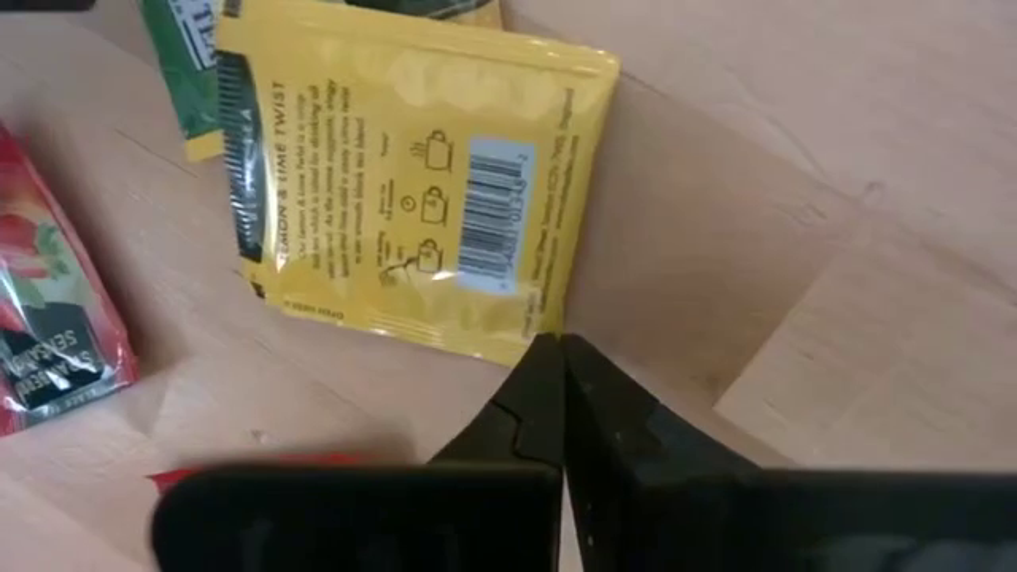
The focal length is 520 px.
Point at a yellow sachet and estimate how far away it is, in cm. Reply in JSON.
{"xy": [410, 124], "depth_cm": 9.7}
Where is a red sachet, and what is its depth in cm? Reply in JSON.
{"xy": [69, 364], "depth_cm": 13.5}
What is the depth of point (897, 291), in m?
0.093
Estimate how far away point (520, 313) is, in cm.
10.6
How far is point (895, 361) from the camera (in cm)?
9.5
